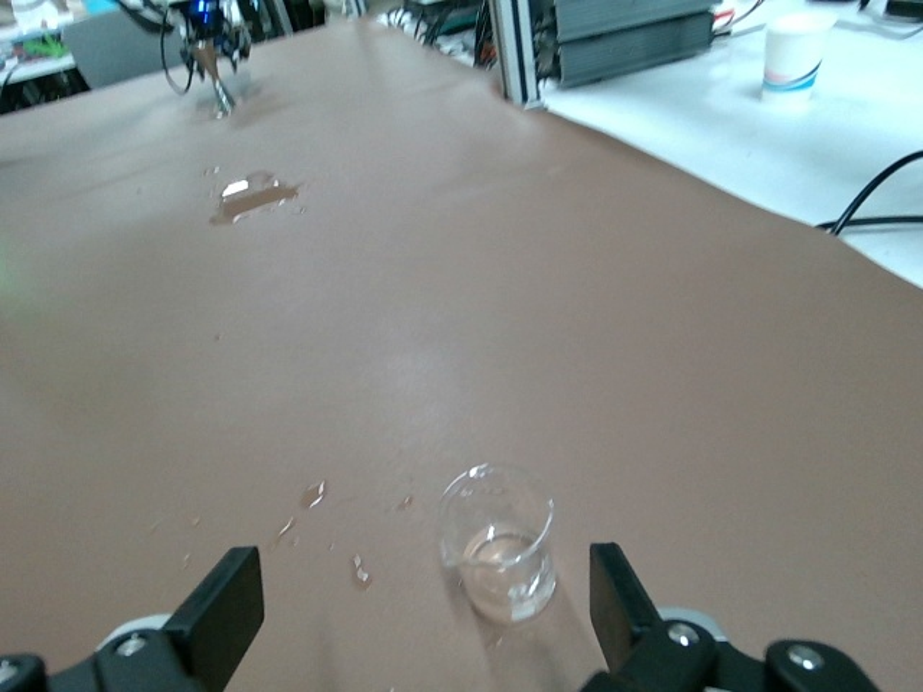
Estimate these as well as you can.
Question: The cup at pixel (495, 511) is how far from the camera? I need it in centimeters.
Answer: 30.7 cm

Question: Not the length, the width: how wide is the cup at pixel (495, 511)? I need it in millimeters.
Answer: 57 mm

